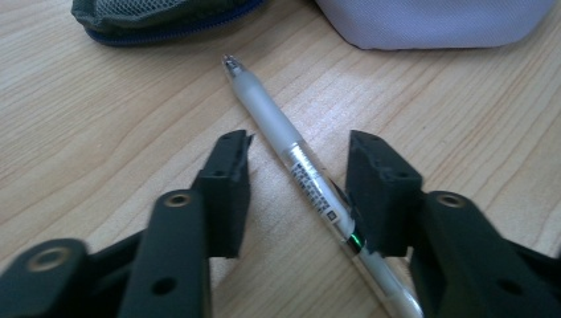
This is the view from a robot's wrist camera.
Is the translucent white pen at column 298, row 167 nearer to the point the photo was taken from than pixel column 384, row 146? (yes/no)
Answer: no
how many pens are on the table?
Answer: There is one pen on the table.
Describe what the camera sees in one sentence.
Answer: A black two-fingered gripper is positioned around a translucent white pen on a light wood-grain surface, with a dark mesh item with blue trim and a pale lavender-grey item at the top edge.
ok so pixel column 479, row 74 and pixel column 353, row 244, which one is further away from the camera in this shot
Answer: pixel column 479, row 74
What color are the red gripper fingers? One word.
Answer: Black
